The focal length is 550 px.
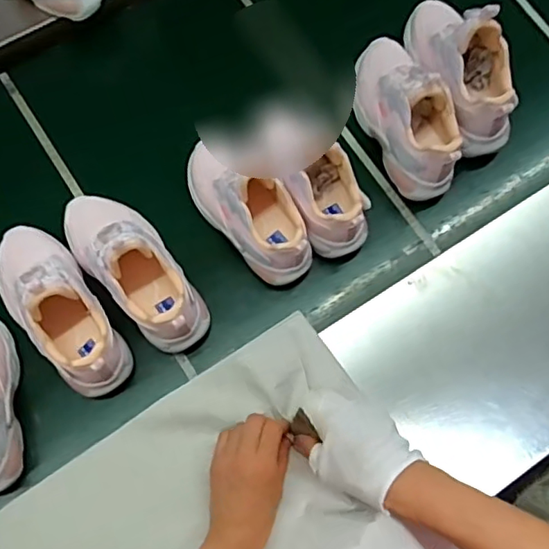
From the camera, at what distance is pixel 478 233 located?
65.0 cm

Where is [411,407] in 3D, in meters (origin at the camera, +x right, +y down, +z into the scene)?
(0.148, 0.144, 0.584)

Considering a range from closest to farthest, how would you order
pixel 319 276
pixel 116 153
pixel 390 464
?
pixel 390 464 < pixel 319 276 < pixel 116 153

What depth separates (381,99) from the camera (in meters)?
0.67

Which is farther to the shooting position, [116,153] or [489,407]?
[116,153]

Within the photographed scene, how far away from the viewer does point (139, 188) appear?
911mm

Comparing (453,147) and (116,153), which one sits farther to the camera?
(116,153)

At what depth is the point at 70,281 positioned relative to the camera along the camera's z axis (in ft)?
1.78

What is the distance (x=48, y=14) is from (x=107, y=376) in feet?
1.48

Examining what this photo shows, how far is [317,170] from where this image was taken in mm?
626

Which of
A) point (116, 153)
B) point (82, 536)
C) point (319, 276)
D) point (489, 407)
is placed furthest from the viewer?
point (116, 153)

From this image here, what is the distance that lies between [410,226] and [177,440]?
14.36 inches

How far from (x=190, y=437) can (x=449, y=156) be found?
1.309 ft

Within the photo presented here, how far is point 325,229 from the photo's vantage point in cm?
60.2

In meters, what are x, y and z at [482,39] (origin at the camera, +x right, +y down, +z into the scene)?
(0.233, -0.259, 0.655)

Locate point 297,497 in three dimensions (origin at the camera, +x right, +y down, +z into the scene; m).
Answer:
(0.022, 0.215, 0.512)

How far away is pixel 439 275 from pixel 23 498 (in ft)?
1.59

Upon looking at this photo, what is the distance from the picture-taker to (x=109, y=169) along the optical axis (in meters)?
0.87

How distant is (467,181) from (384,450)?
15.17 inches

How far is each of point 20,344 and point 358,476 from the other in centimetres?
38.9

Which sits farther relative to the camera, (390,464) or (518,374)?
(518,374)

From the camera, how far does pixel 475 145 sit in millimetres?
682

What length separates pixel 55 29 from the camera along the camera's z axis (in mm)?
770
